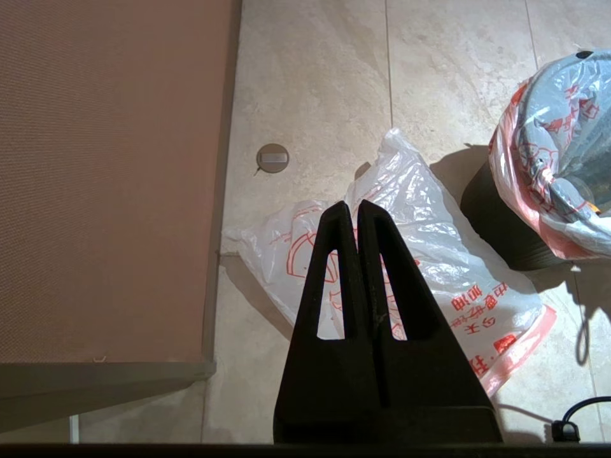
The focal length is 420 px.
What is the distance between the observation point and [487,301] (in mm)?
589

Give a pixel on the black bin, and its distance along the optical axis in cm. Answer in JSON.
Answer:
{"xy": [505, 222], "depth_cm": 54.4}

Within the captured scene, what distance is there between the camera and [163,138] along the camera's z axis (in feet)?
1.455

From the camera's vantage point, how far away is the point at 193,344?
0.540 metres

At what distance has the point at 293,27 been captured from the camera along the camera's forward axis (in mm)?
853

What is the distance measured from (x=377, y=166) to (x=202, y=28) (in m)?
0.311

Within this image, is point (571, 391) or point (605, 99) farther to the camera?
point (571, 391)

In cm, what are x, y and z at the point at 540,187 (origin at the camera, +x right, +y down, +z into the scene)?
(24.9, -4.4, 43.7)

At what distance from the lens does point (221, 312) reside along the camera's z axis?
65.4 cm

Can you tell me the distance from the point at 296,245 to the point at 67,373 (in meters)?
0.331

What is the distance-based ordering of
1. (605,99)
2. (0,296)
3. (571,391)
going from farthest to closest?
(571,391) → (605,99) → (0,296)

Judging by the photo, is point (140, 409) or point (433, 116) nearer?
point (140, 409)

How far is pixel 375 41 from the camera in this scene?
0.850 metres

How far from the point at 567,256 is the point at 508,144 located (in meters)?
0.140

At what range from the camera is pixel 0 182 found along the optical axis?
0.229 meters

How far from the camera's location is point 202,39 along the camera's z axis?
0.585 m

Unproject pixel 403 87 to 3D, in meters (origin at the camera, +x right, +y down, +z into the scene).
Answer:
(0.190, -0.276, 0.813)

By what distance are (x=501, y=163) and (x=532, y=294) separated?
0.841 feet
